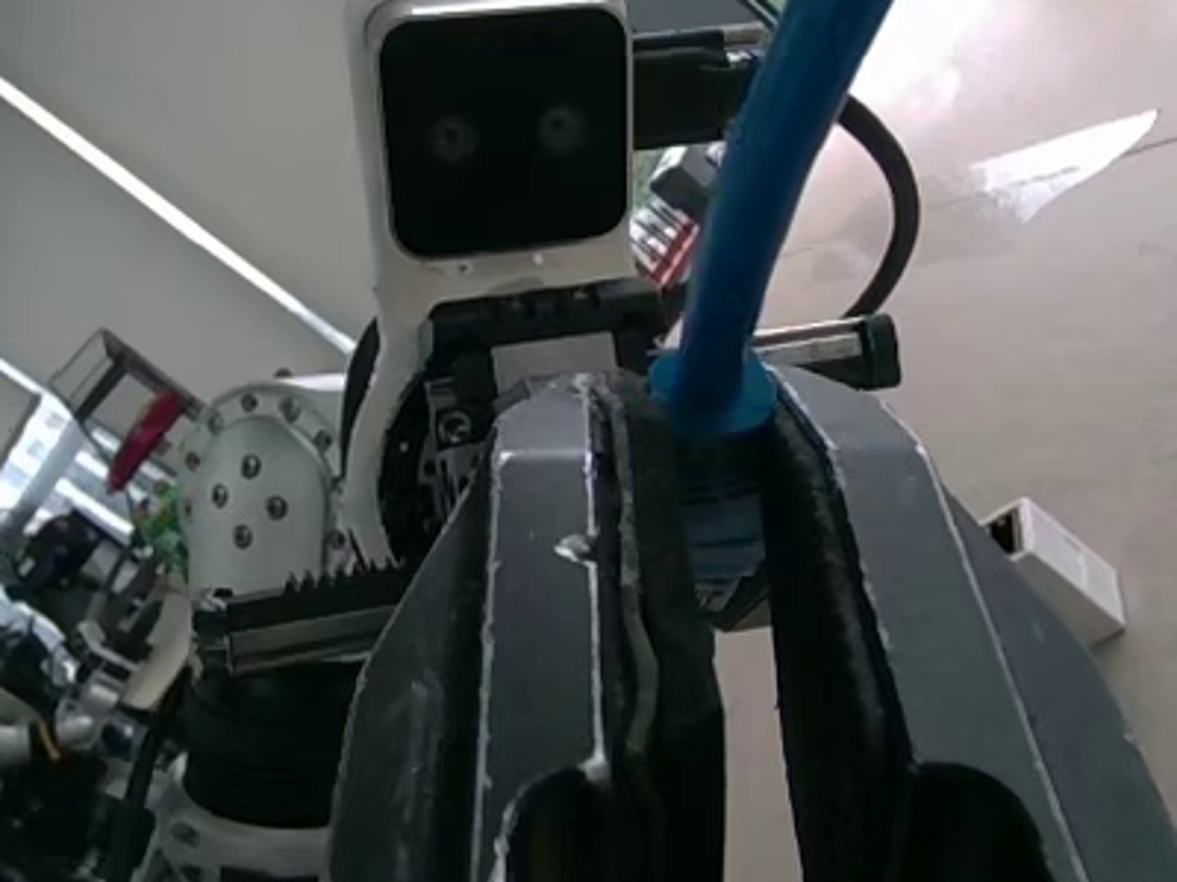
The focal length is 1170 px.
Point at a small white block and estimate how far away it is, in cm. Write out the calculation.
Location: (1057, 571)
Edge pixels: (1008, 503), (1121, 631)
Size in the image = sqrt((1121 - 1008)**2 + (631 - 503)**2) = 171 px
True size ~ 4.1 cm
Distance from the camera = focal length * true size / size in the image = 1170 * 4.1 / 171 = 28.1 cm
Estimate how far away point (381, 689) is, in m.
0.07
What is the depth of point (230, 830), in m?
0.26
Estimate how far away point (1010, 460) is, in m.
0.37
